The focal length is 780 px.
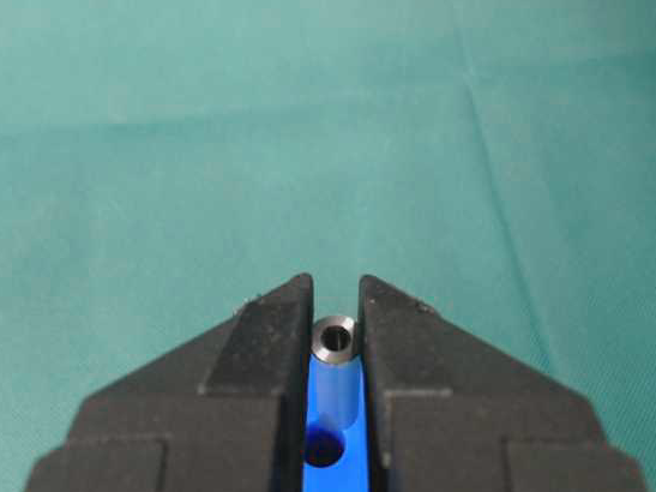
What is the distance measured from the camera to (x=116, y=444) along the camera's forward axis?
0.271ft

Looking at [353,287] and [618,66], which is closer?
[353,287]

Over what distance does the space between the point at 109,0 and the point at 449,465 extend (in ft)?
1.115

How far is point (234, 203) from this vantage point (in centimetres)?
31.2

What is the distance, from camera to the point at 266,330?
118 millimetres

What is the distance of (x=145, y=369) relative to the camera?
103 mm

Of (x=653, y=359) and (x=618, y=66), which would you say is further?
(x=618, y=66)

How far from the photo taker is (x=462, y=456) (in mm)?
81

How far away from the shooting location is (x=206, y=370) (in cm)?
10.3

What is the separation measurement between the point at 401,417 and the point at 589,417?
0.072 ft

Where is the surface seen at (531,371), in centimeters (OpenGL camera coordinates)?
(2.7, -1.7, -10.2)

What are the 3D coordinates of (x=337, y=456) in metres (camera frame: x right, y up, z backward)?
(0.003, -0.060, -0.219)

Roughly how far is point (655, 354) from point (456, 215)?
0.291ft

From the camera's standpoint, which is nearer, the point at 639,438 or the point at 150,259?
the point at 639,438

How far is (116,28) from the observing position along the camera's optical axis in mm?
360

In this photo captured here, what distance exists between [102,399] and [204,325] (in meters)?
0.193

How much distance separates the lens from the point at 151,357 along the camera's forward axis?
0.279 m

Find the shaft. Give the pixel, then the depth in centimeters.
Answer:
[336, 339], 15.2 centimeters
